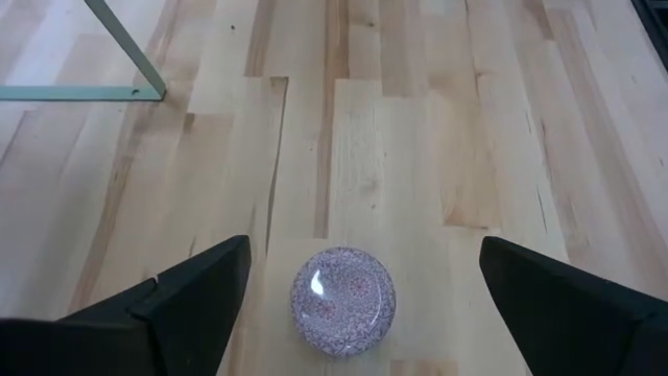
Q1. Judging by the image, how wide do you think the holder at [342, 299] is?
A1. 59 mm.

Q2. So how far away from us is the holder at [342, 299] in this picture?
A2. 194 mm.

